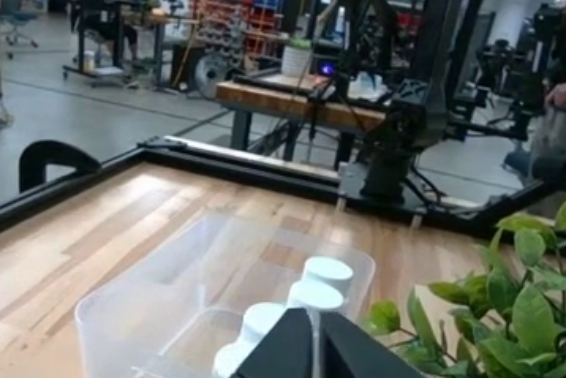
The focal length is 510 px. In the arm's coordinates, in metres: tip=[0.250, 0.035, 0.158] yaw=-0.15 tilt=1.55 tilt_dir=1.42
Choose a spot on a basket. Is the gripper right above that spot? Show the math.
Basket: pixel (160, 332)
Going straight down, the gripper lands: below the image
Gap right in the image ≈ -0.071 m
Gap up in the image ≈ 0.237 m
Image right, in the arm's axes = (cos(yaw), sin(yaw)) = (cos(-0.15), sin(-0.15)) = (0.989, -0.149)
Image up, in the arm's axes = (-sin(yaw), cos(yaw)) = (0.149, 0.989)
Move = gap right × image right + gap up × image up = -0.071 × (0.989, -0.149) + 0.237 × (0.149, 0.989) = (-0.035, 0.245) m
Goal = tip + move = (0.250, 0.035) + (-0.035, 0.245) = (0.215, 0.280) m
Distance to move = √((-0.035)² + 0.245²) = 0.247 m
Lined up (within 0.02 m)? 0.247 ≥ 0.02, so no
